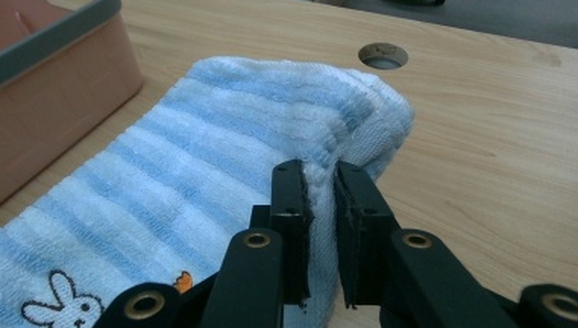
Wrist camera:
How far away from the viewer does the spot at (398,189) sit?
22.6 cm
Depth estimate for the spot at (76,290), please.
9.6 cm
distance camera the spot at (301,246)
7.5 cm
For the spot at (109,23) and the spot at (70,319), which is farther from the camera?
the spot at (109,23)
How far does the spot at (458,88) lie from the point of view of this shot?
29.3 cm
Depth estimate for the spot at (64,49), please.
22.9 cm
